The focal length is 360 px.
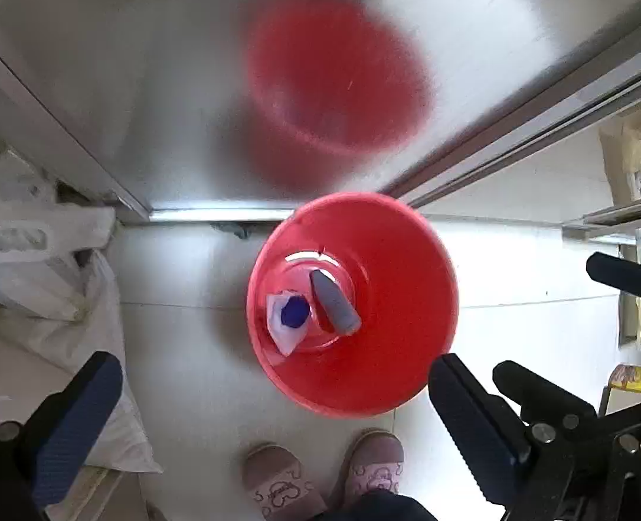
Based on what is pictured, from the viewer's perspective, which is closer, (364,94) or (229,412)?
(364,94)

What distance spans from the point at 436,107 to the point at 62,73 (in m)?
0.21

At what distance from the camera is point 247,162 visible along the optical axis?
277 millimetres

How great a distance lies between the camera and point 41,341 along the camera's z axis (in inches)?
10.72

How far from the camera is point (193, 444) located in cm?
45.7

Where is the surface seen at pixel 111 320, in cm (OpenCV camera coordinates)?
(-22.3, 6.7, 33.9)

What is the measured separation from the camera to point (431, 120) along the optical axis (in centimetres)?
22.1

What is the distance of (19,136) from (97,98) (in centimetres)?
7.0

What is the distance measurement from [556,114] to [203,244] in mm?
444

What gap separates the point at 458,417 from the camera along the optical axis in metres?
0.09

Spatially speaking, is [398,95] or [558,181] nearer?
[398,95]

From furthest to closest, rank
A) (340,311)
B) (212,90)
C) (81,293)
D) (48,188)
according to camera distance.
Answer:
(340,311) > (81,293) > (48,188) > (212,90)

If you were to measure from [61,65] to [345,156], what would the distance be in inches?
8.59

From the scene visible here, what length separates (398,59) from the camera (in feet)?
0.50

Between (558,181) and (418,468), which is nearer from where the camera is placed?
(558,181)

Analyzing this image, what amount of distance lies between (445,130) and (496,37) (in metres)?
0.11

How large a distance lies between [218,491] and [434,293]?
428mm

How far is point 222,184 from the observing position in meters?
0.32

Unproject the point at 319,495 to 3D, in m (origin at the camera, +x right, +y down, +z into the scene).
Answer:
(0.010, 0.349, 0.455)

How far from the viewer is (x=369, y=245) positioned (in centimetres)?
41.6

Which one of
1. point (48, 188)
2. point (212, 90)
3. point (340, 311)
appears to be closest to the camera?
point (212, 90)

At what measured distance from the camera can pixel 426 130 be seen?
0.775ft

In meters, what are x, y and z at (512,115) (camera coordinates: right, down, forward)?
(0.134, -0.095, 0.207)
